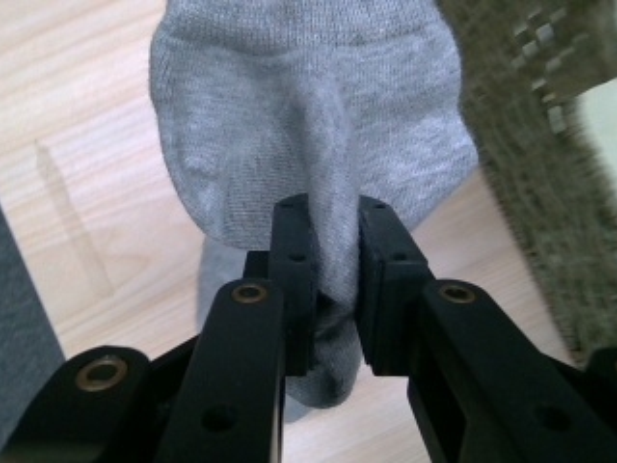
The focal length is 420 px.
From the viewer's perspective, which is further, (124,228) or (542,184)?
(124,228)

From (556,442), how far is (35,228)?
0.787 ft

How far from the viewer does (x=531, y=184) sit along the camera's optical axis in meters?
0.185

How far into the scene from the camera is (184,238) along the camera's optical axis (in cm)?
21.5

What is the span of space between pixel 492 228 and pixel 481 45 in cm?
9.0

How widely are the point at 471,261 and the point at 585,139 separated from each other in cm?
8.5

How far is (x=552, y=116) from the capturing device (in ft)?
0.506

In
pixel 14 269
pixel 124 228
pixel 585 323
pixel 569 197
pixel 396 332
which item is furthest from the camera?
pixel 14 269

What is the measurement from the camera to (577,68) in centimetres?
13.3

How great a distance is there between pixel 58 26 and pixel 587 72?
244 millimetres

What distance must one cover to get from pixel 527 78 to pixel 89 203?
0.208 m

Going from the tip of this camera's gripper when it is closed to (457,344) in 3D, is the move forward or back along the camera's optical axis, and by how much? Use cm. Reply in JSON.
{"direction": "back", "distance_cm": 4.9}

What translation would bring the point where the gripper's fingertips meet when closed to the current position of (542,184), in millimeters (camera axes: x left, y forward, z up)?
(-91, 65, 22)

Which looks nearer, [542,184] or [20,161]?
[542,184]

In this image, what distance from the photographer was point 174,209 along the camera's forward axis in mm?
215

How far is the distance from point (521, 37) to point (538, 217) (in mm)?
79

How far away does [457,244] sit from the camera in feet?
0.710

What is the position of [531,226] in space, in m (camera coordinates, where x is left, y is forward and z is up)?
(-0.105, 0.198, 0.002)

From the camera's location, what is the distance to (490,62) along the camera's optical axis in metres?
0.172

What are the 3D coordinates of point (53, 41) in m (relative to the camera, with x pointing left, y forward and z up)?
(0.136, 0.219, 0.101)

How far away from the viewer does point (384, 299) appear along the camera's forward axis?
0.269ft

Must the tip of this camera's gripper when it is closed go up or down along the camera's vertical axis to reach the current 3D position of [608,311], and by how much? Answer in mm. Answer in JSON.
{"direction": "down", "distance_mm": 31}

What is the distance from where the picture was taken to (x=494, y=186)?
21.2cm

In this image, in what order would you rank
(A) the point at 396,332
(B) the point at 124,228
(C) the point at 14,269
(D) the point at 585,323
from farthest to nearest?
(C) the point at 14,269
(B) the point at 124,228
(D) the point at 585,323
(A) the point at 396,332

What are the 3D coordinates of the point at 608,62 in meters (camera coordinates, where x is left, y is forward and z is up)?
(-0.086, 0.121, 0.049)

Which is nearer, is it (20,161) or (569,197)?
(569,197)

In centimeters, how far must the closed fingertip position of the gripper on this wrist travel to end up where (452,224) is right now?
12.4
